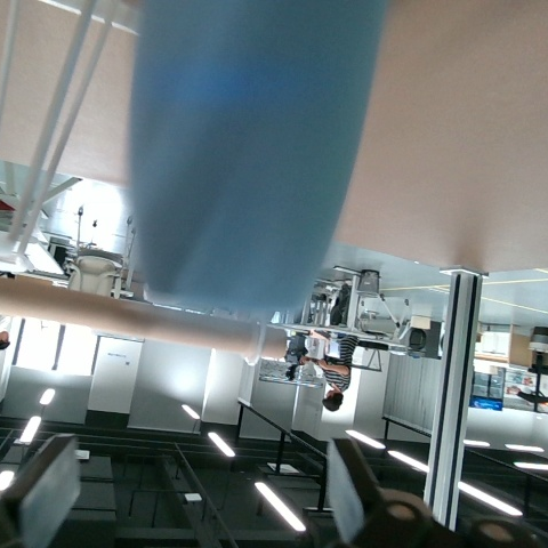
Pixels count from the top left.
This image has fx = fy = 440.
tool tip to the light-blue cup, distance please
Use m. Answer: 0.107
